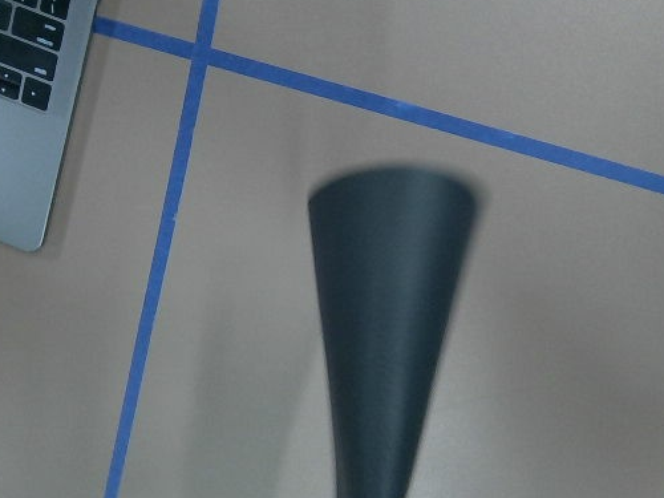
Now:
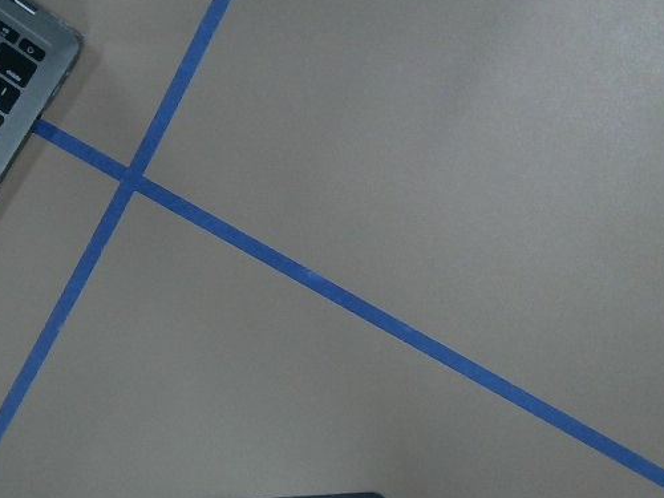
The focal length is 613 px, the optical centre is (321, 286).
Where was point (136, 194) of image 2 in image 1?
[209, 68]
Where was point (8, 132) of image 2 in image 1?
[72, 37]
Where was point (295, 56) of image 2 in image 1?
out of view
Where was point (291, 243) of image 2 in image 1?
[374, 78]
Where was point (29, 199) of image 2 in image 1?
[111, 101]
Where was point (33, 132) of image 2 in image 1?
[95, 31]
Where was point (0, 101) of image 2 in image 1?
[55, 8]
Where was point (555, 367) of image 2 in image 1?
out of view
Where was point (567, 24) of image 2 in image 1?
out of view
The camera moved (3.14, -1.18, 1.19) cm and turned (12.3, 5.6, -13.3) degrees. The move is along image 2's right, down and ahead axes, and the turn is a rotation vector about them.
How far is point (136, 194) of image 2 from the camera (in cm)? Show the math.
In image 1: (209, 68)
Lens distortion: small
Corrected for the turn = (209, 68) rotated by (-12.3, -5.6, 13.3) degrees = (191, 179)
Shift in x = 191 - 136 = 55 px
Pixels from centre = 191 - 321 = -130 px
Depth = (focal length * move right - pixels from centre * move ahead) / shift = (613 * 3.14 - (-130) * 1.19) / 55 = (1924.82 - (-154.7)) / 55 = 2079.52 / 55 = 37.8 cm
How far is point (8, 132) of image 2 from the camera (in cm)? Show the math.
In image 1: (72, 37)
Lens distortion: small
Corrected for the turn = (72, 37) rotated by (-12.3, -5.6, 13.3) degrees = (69, 118)
Shift in x = 69 - 8 = 61 px
Pixels from centre = 69 - 321 = -252 px
Depth = (focal length * move right - pixels from centre * move ahead) / shift = (613 * 3.14 - (-252) * 1.19) / 61 = (1924.82 - (-299.88)) / 61 = 2224.7 / 61 = 36.5 cm
